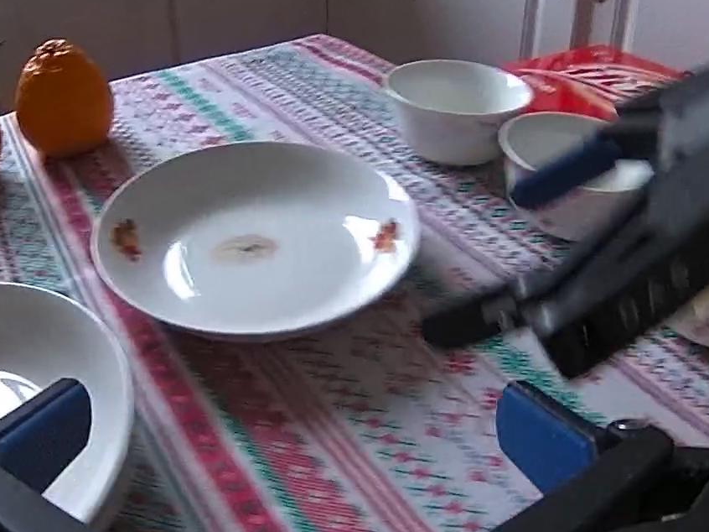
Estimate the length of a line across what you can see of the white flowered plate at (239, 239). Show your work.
True size: about 17.8 cm
Opposite edges: (93, 240), (417, 240)
Size in pixels = 417 - 93 = 324 px
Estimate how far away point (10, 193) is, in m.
0.443
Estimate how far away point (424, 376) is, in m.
0.294
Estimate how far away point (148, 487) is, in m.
0.245
